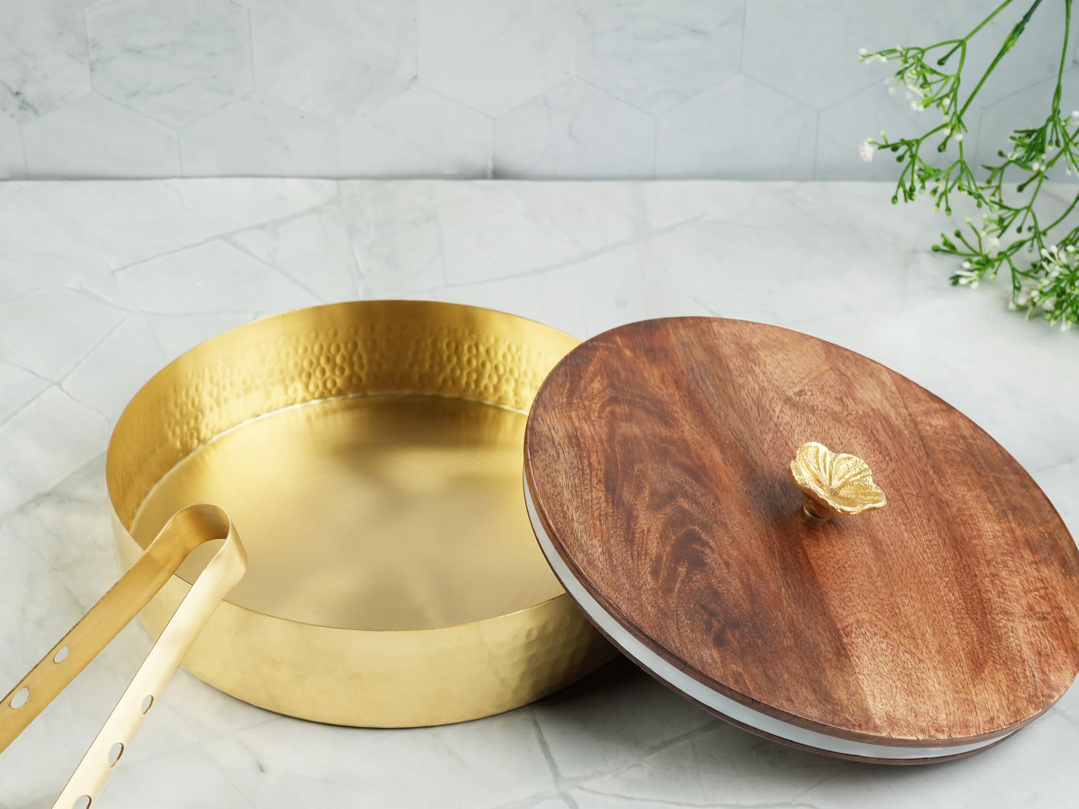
[request] Determine whether the brass tong is positioned farther from the camera than the brass pan. Return a boolean.
[reply] false
[request] Determine whether the spot at (660, 570) is positioned farther from the camera than the spot at (1, 606). Return a boolean.
[reply] false
[request] What is the true 3D distance from the spot at (515, 651) to the brass tong at pixel (58, 678) (metres)?
[reply] 0.18 meters
[request] Depth reading at the wooden lid at pixel (782, 574) (metres)?
[reply] 0.69 meters
[request] In this picture, how far from the camera is the spot at (400, 730) (metres)?
[reply] 0.73 meters
